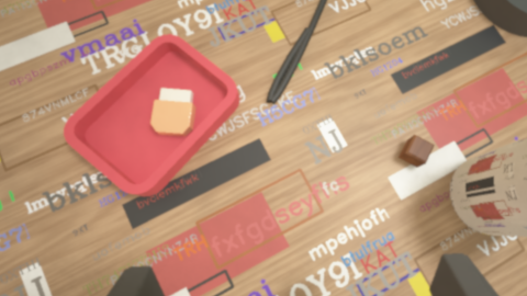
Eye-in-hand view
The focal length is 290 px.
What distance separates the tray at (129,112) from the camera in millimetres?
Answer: 232
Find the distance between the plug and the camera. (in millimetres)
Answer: 224
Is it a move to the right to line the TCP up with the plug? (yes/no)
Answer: no
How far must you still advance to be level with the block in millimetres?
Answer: 124
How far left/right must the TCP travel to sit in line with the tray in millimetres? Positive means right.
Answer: -134
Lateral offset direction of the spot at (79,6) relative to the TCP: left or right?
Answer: left
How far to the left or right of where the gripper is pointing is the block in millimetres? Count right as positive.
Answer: +96
